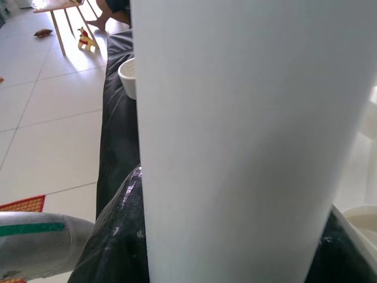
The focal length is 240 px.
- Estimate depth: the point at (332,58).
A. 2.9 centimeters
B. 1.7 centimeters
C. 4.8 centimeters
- C. 4.8 centimeters
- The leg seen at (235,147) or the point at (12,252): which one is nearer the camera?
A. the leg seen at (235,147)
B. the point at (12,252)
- A. the leg seen at (235,147)
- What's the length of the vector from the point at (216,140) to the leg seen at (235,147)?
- 0.5 centimeters.
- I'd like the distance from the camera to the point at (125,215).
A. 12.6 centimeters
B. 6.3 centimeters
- B. 6.3 centimeters
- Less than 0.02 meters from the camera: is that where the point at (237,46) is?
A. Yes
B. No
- B. No
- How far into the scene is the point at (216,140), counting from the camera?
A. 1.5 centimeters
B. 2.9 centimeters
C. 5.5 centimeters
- C. 5.5 centimeters
